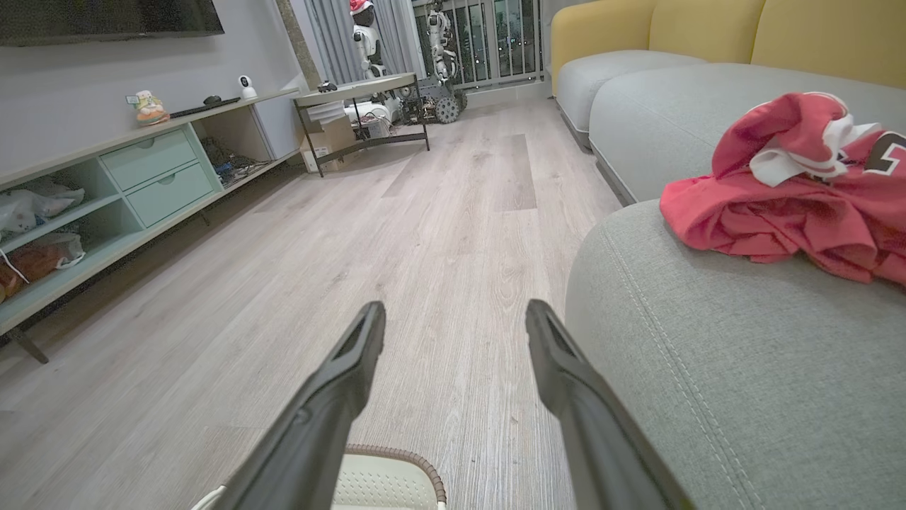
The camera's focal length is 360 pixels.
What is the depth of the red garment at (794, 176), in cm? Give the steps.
Physical size ≈ 13.6 cm
Edge pixels: (779, 259), (811, 93)
Apparent size = √((811 - 779)² + (259 - 93)²) = 169 px
Distance from the camera = focal length × physical size / apparent size = 360 × 13.6 / 169 = 29.0 cm
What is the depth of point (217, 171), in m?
1.913
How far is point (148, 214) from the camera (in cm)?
142.2
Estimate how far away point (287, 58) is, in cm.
290.1
